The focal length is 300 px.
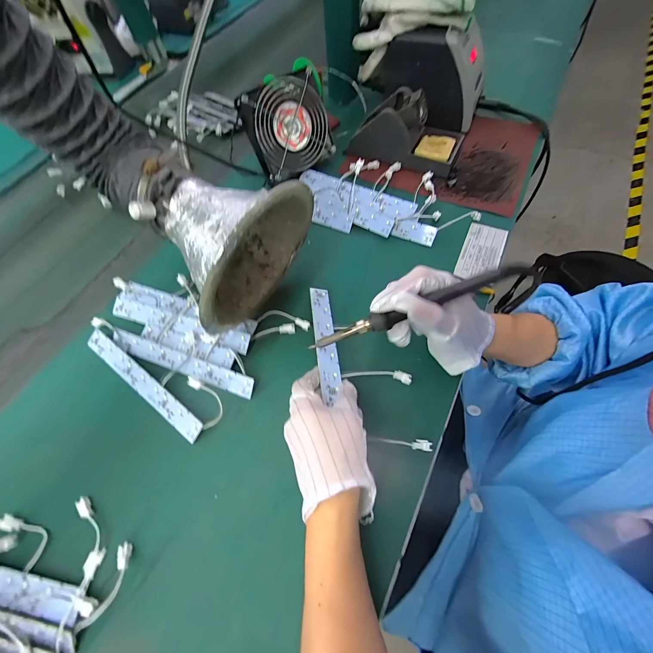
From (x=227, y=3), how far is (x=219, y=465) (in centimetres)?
122.7

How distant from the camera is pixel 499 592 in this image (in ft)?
0.857

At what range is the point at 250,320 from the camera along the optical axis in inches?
14.95

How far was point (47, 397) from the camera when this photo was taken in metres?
0.359

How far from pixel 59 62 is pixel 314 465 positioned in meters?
0.386

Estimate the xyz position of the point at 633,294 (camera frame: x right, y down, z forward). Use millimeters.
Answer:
(318, -33, 312)

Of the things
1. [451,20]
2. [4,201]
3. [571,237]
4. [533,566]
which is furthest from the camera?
[571,237]

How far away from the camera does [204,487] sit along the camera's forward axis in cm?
30.5

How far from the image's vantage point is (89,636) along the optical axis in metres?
0.259

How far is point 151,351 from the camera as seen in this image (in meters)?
0.367

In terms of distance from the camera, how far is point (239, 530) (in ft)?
0.942

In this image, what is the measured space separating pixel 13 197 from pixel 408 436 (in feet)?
2.462

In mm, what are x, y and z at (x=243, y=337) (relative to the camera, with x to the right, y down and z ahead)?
(-100, 14, 363)

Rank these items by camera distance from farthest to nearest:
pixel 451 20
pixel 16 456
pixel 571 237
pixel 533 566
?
pixel 571 237
pixel 451 20
pixel 16 456
pixel 533 566

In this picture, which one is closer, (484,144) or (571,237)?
(484,144)

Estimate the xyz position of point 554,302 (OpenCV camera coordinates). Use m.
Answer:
(0.252, -0.027, 0.333)

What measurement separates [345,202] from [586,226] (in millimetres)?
1464

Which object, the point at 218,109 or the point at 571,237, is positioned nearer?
the point at 218,109

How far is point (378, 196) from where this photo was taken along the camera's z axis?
1.495ft

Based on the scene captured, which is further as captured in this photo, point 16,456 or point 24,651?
point 16,456

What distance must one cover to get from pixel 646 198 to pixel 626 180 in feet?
0.442

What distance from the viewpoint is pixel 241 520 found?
0.291m

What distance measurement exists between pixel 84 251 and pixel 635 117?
8.234 ft
